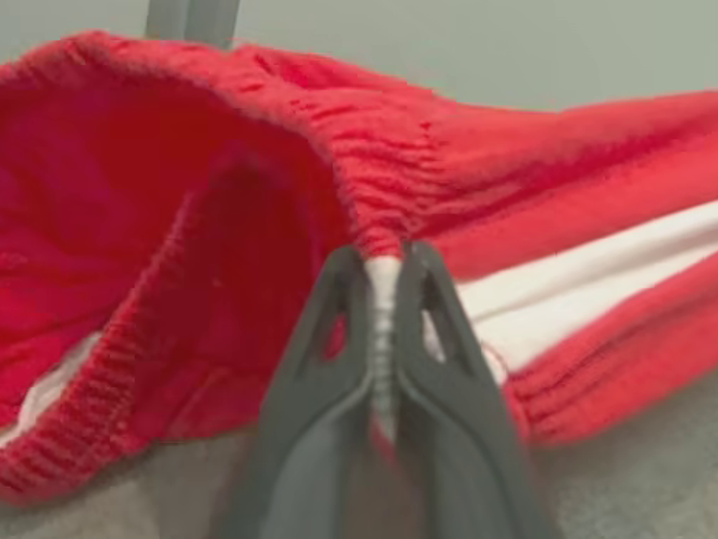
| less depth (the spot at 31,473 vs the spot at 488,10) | the spot at 31,473 |
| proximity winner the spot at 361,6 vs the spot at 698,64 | the spot at 361,6 |
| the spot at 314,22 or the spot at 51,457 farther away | the spot at 314,22 |
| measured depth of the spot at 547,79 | 32.0 inches |
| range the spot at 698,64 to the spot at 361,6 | 21.7 inches |
